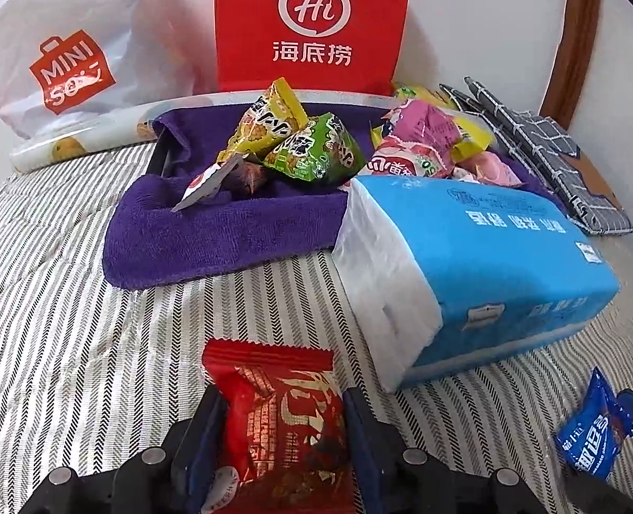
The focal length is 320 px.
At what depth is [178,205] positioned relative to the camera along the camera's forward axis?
137 mm

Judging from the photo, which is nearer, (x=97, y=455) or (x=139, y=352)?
(x=97, y=455)

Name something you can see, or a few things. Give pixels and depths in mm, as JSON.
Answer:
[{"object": "red snack packet", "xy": [282, 442], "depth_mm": 82}, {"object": "striped bed", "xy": [27, 316], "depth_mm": 128}, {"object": "purple towel", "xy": [227, 232], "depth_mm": 152}]

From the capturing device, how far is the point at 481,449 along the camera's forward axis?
108 millimetres

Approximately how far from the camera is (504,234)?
12.4cm

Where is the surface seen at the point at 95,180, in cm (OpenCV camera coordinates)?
(-20.1, -8.1, 24.5)

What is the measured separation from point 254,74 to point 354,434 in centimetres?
39.5

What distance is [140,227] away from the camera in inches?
5.52

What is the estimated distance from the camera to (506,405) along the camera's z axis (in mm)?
124

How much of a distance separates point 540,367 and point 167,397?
0.630 ft

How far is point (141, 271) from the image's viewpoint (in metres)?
0.147

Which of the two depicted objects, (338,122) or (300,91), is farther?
(300,91)

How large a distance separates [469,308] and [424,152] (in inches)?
6.80

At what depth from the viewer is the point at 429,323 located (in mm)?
96

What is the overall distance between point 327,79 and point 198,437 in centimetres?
40.8

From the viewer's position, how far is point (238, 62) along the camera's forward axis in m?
0.335

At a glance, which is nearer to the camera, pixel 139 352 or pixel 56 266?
pixel 139 352

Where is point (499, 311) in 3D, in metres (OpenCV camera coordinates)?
(0.063, 0.016, 0.097)
